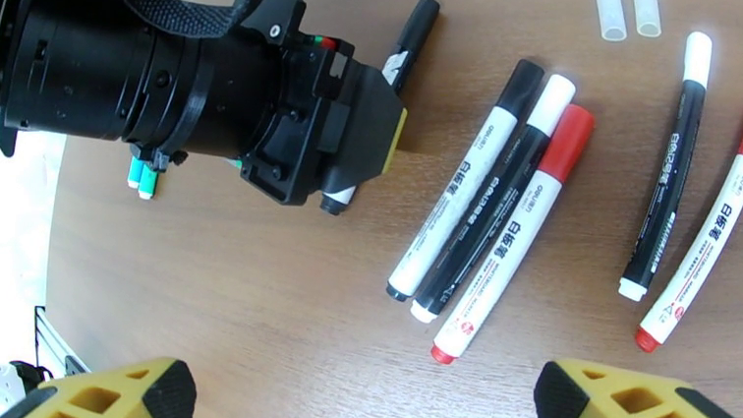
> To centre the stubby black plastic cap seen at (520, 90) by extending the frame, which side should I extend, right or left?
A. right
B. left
A
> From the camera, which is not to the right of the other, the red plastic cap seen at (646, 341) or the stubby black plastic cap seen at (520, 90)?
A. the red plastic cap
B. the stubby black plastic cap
B
